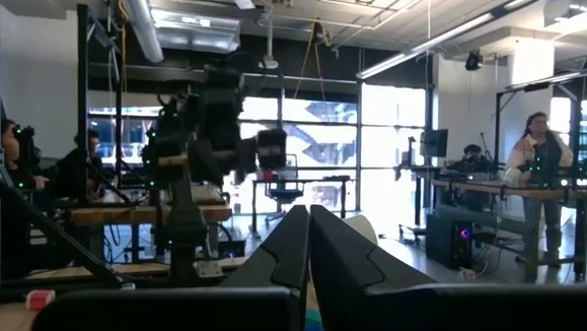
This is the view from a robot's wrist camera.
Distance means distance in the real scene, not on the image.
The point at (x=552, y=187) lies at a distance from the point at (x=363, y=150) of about 7.7 ft.
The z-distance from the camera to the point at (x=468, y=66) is 15.4 ft.
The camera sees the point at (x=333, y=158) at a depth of 16.0 ft.
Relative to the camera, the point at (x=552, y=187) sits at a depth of 9.8 ft.
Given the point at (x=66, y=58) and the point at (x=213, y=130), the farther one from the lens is the point at (x=66, y=58).
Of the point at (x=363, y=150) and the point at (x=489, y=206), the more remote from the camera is the point at (x=363, y=150).
